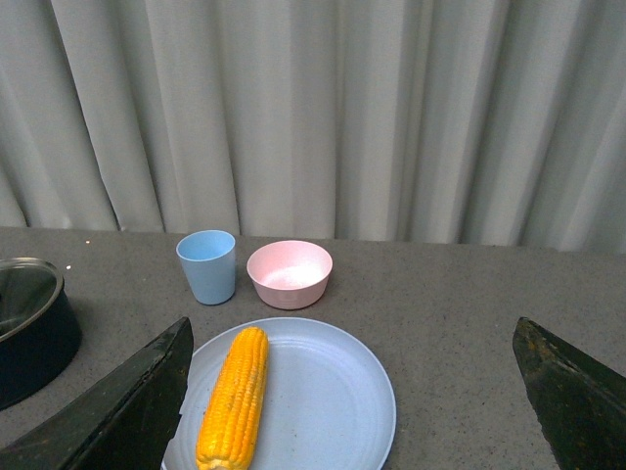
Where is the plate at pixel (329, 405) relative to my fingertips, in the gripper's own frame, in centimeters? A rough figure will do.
1 cm right, 28 cm down and 18 cm forward.
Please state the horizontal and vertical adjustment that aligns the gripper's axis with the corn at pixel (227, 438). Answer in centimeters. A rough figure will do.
8 cm left and 23 cm down.
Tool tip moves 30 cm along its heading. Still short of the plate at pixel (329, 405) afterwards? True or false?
False.
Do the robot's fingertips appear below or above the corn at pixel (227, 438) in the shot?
Above.
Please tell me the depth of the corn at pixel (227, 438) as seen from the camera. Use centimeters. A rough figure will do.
Roughly 32 cm.
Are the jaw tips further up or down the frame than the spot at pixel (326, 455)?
Up.
